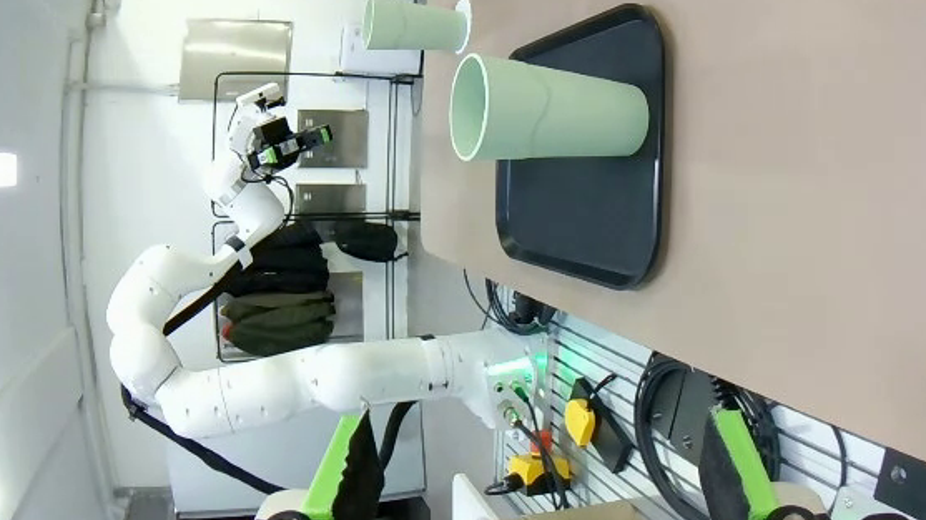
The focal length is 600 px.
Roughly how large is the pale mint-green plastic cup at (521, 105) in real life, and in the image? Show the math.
True size: about 17.0 cm
Edges: (451, 107), (645, 102)
Size in pixels = sqrt((645 - 451)^2 + (107 - 102)^2) = 194 px
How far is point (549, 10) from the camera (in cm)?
67.4
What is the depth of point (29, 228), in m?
2.743
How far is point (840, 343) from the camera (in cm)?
34.2
